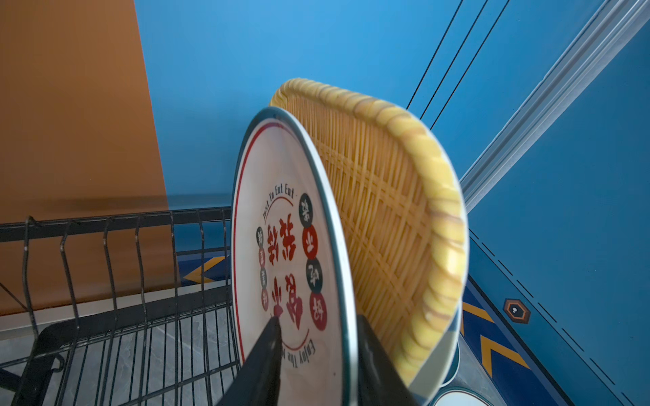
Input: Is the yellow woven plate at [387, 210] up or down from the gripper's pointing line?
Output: Up
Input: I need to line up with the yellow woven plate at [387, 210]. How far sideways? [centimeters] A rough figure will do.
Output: Right 3 centimeters
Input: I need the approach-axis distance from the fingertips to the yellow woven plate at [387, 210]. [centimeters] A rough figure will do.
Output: About 3 centimeters
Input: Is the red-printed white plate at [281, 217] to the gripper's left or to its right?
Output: Left
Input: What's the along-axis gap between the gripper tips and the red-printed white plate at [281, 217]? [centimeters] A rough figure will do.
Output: About 7 centimeters
